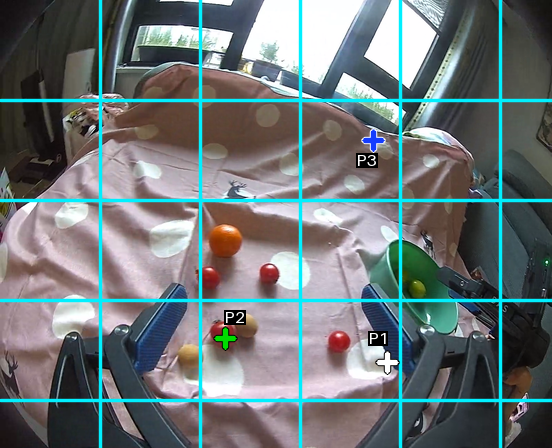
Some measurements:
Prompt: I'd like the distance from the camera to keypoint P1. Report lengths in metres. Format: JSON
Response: {"value_m": 0.209}

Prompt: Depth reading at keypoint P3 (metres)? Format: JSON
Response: {"value_m": 0.619}

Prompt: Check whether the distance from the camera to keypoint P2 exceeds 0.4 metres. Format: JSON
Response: {"value": false}

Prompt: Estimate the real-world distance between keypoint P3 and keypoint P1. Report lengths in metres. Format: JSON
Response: {"value_m": 0.648}

